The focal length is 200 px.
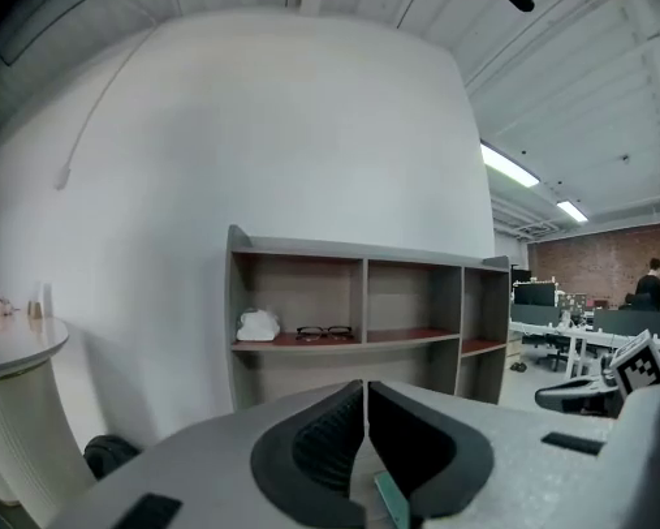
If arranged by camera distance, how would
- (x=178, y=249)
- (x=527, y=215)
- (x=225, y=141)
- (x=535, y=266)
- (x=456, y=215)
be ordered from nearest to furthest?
(x=178, y=249), (x=225, y=141), (x=456, y=215), (x=527, y=215), (x=535, y=266)

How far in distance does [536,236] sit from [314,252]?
5906mm

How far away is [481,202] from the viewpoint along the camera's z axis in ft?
2.26

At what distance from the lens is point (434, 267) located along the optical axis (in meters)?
0.55

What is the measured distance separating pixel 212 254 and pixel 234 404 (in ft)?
1.27

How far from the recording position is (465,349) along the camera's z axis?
49.4 cm

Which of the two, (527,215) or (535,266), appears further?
(535,266)

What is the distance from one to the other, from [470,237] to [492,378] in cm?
56.4

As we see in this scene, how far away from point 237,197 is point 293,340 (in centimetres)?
42.9

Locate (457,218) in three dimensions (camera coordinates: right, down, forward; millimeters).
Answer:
(482, -191, 656)

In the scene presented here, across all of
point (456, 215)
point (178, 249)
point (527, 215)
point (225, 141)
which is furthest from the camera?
point (527, 215)

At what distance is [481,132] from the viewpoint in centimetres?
153.2

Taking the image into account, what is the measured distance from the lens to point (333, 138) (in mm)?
613

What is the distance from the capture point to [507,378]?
5.283 ft

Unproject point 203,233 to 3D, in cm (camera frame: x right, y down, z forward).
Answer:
(-36.0, -9.2, 52.7)

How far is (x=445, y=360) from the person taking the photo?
506 millimetres

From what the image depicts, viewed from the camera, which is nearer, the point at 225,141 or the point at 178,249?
the point at 178,249

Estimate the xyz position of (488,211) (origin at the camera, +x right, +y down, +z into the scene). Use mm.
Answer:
(686, -255, 693)

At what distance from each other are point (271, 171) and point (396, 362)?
71.6cm

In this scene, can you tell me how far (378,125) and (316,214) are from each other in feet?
1.41

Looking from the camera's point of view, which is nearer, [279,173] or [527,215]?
[279,173]

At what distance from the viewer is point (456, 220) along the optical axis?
25.70 inches

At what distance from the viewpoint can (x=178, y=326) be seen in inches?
19.16
